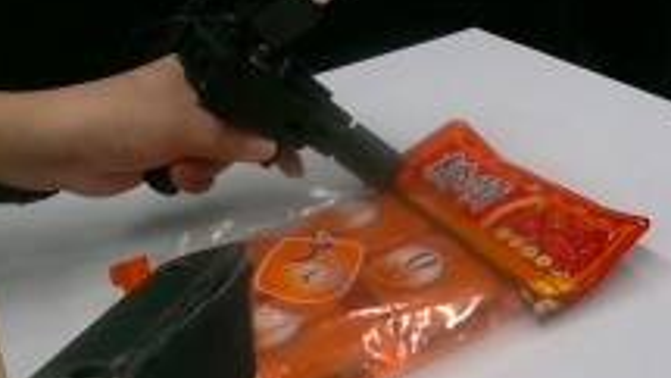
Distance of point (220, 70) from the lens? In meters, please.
Point (220, 70) lies at roughly 0.371 metres from the camera.
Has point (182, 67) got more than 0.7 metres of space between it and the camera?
Nope
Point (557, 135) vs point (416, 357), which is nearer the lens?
Between point (557, 135) and point (416, 357), the one that comes first in depth is point (416, 357).
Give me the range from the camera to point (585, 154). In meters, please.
The camera is separated from point (585, 154) by 0.474 metres.
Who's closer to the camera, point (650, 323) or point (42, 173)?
Of point (42, 173) and point (650, 323), the one nearer the lens is point (650, 323).
